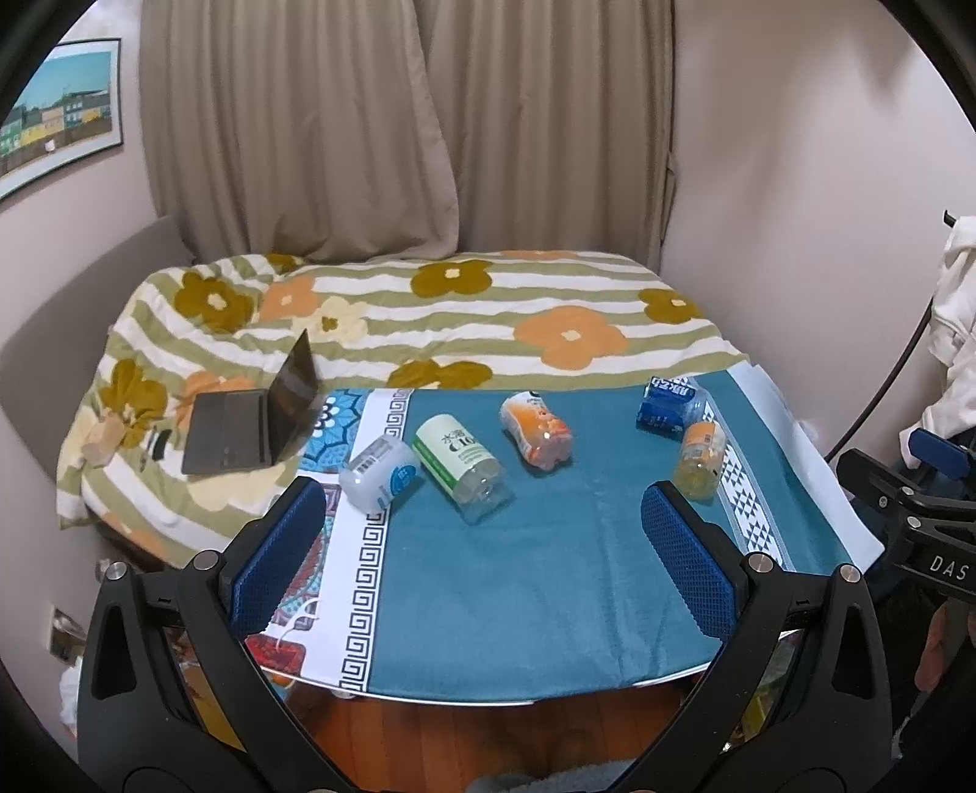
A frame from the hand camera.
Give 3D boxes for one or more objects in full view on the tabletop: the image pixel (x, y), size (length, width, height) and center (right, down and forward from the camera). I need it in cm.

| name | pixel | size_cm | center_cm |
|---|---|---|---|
| clear plastic bottle | [371, 480] | [8.1, 4.9, 5.9] | [-11.3, 9.2, 38.6] |
| clear plastic bottle | [473, 477] | [10.1, 6.2, 6.1] | [-3.3, 7.9, 39.9] |
| clear plastic bottle | [542, 438] | [8.4, 5.3, 5.8] | [5.3, 4.5, 43.8] |

